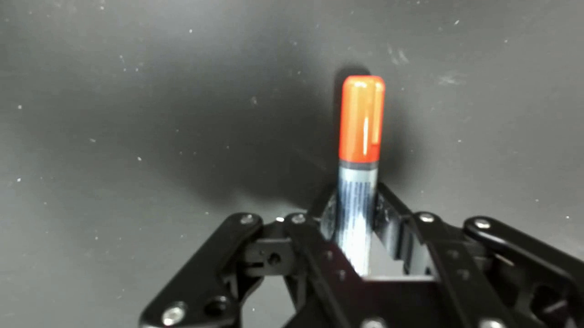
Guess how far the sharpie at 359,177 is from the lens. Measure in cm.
15
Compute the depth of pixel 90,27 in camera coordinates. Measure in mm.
131
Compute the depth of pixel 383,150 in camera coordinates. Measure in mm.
164
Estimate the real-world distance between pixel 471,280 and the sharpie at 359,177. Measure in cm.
7
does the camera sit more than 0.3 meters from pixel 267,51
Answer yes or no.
No.
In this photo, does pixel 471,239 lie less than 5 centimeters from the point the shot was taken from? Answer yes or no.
No.
